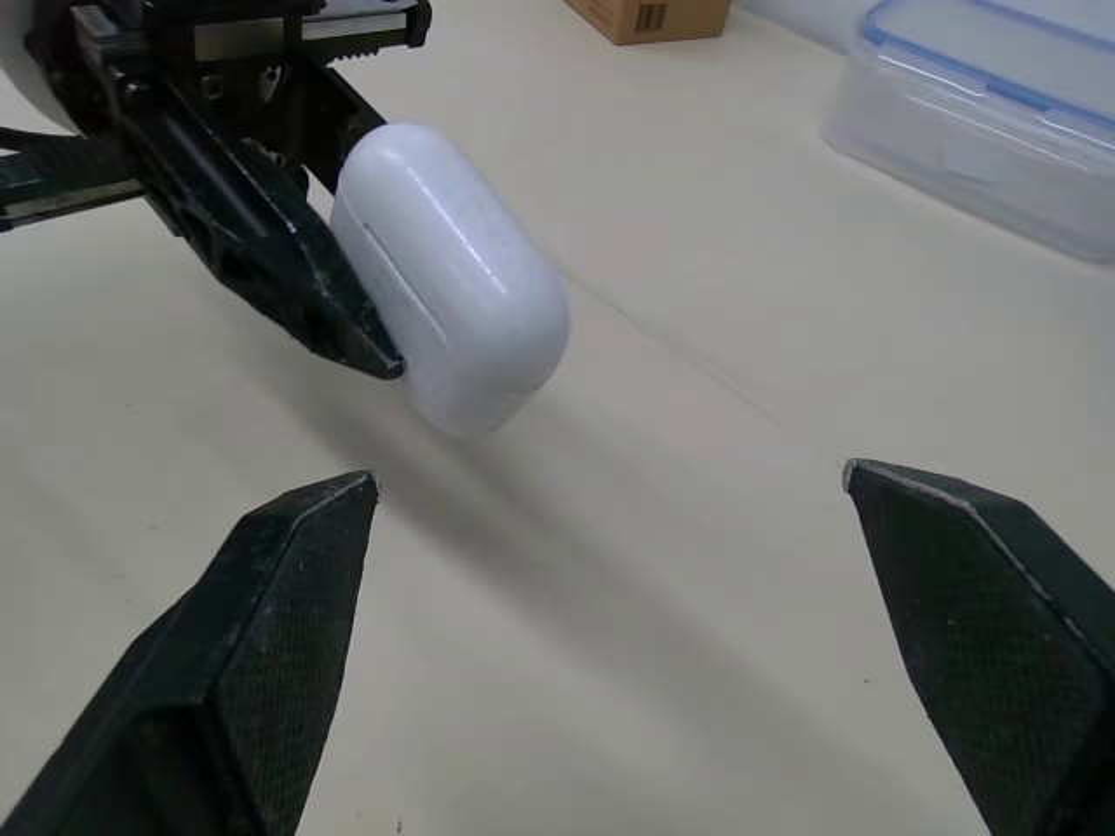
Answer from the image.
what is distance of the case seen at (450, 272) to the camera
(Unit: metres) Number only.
0.117
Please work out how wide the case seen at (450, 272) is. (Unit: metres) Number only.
0.031
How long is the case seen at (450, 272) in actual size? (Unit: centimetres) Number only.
5.7
